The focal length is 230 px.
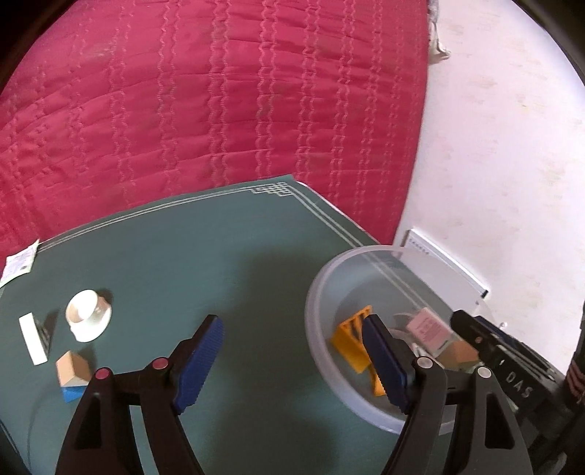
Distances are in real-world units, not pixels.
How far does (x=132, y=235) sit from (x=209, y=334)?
1.051 ft

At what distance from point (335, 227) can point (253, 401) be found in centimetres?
28.4

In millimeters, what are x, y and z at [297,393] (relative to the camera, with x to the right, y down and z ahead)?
(3, 112, 160)

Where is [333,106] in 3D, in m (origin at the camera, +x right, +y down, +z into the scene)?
(0.098, -0.364, 0.452)

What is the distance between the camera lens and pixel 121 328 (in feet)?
0.594

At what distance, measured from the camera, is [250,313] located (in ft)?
0.727

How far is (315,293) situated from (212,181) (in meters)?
0.364

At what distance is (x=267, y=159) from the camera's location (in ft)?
1.548

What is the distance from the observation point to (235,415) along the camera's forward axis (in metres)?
0.139

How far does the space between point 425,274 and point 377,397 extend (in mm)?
181

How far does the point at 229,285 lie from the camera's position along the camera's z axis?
248mm

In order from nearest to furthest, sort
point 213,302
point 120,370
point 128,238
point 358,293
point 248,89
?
point 120,370
point 213,302
point 358,293
point 128,238
point 248,89

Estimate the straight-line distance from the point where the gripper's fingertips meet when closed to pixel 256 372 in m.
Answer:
0.083

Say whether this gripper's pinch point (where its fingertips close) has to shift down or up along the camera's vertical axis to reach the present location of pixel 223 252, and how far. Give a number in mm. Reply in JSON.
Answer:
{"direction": "up", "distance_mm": 39}

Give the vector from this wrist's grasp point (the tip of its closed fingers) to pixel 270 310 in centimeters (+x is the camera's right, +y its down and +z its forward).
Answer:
(-2.3, 2.1, 9.6)

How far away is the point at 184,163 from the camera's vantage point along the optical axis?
39.0 cm

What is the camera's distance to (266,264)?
28.1cm

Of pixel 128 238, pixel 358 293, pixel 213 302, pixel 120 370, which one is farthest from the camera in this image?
pixel 128 238

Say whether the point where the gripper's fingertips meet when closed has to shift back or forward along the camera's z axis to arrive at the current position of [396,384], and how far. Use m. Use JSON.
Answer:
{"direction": "back", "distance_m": 0.064}

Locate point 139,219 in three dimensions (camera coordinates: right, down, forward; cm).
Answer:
(-28.4, -6.8, 34.1)

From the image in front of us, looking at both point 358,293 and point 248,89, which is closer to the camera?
point 358,293

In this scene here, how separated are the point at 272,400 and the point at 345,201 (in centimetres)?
58.0

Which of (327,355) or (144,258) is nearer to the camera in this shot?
(327,355)

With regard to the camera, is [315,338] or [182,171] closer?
[315,338]

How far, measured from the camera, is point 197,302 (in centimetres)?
22.4

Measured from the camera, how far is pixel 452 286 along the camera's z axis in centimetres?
23.9

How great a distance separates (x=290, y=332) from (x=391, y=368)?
143 millimetres
